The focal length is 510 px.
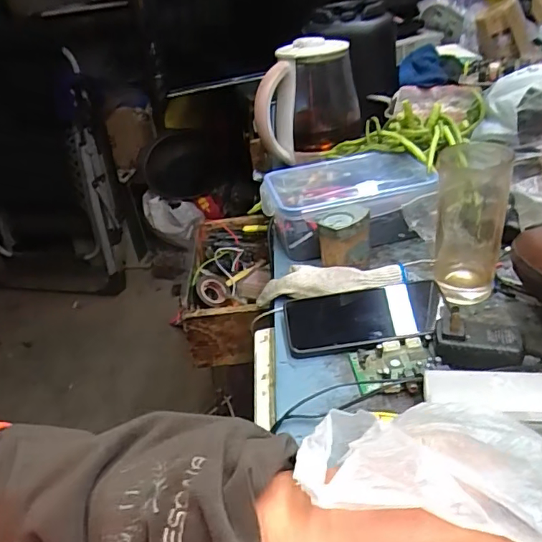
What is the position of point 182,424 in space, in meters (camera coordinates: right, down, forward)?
(-0.050, 0.088, 0.292)

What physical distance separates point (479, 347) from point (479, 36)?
35.77 inches

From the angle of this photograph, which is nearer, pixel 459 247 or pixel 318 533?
pixel 318 533

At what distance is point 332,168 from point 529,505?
0.55 m

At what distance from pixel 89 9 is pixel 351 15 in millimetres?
1237

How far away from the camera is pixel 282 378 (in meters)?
0.48

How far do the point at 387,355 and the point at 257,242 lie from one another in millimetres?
493

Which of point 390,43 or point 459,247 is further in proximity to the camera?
point 390,43

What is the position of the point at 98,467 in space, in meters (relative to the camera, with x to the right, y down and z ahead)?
(-0.091, 0.104, 0.271)

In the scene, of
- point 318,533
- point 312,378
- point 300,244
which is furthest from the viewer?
point 300,244

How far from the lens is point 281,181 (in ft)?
2.34

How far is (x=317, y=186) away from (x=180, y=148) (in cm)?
190.2

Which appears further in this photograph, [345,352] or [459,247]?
[459,247]

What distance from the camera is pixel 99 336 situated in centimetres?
217.8

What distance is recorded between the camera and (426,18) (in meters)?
1.17

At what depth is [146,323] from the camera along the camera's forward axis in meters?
2.11

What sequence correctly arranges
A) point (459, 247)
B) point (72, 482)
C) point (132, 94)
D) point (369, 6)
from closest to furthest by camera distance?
point (72, 482), point (459, 247), point (369, 6), point (132, 94)

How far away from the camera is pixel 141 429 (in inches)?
11.44

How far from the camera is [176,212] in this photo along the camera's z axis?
207.6 cm

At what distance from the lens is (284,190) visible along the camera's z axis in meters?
0.72

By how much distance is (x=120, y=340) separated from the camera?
7.013 ft

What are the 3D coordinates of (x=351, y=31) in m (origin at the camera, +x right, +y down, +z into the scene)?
(0.135, -0.400, 0.857)

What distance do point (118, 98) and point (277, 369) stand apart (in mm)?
2231
